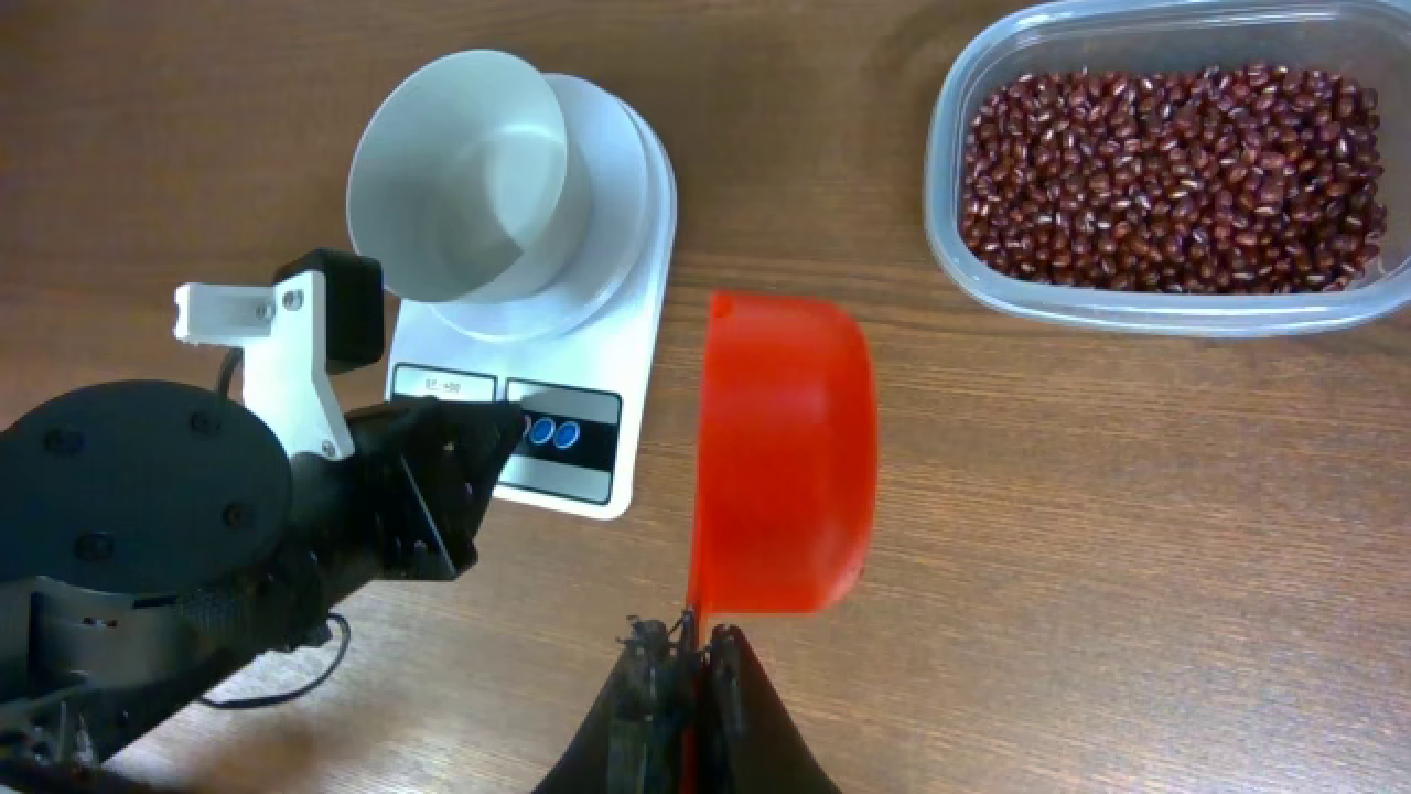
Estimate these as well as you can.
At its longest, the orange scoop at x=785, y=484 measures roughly 2 in.
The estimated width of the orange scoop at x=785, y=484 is 1 in.
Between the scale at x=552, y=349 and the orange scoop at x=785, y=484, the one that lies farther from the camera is the scale.
